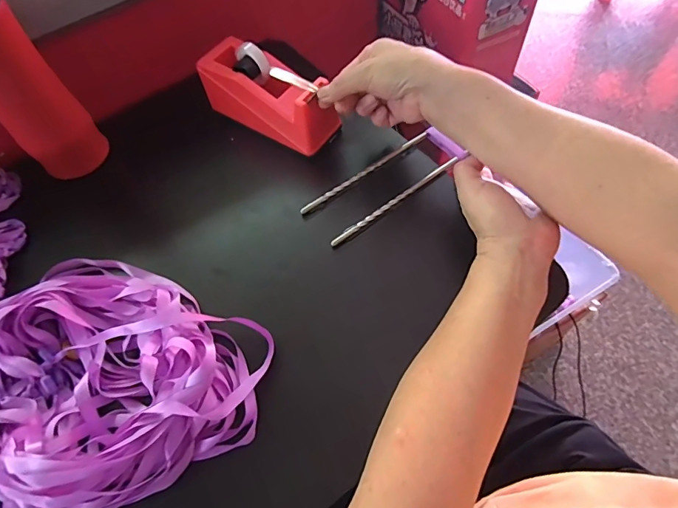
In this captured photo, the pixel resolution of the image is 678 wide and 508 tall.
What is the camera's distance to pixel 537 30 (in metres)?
1.891

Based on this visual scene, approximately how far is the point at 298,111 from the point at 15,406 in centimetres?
34.9

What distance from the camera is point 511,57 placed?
607 millimetres

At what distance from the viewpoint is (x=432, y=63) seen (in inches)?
13.82

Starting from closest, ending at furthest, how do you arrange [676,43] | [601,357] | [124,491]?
[124,491] → [601,357] → [676,43]

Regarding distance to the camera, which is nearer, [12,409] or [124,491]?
[124,491]

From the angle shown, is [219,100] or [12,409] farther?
[219,100]

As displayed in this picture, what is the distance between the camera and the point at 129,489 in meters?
0.296

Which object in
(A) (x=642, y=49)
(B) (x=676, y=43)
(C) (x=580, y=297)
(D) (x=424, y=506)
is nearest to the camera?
(D) (x=424, y=506)

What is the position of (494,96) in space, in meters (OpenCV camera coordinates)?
(0.122, -0.124, 0.335)

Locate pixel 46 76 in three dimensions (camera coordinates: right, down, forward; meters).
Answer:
(-0.289, -0.176, 0.421)

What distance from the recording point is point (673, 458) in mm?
981

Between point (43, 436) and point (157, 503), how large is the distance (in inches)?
37.64

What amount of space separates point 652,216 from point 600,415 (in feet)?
3.128

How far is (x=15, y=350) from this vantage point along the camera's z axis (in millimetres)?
350

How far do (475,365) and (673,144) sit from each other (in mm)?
1647

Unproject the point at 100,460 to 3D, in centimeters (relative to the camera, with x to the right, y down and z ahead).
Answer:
(-15.8, 13.7, 28.2)

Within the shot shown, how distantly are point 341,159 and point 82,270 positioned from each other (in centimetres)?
29.4

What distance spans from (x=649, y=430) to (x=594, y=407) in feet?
0.410

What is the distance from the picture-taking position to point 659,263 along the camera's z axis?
294 millimetres

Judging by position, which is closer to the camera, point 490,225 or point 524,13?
point 490,225

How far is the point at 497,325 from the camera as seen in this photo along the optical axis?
0.297 metres

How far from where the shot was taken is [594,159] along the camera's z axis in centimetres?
30.3
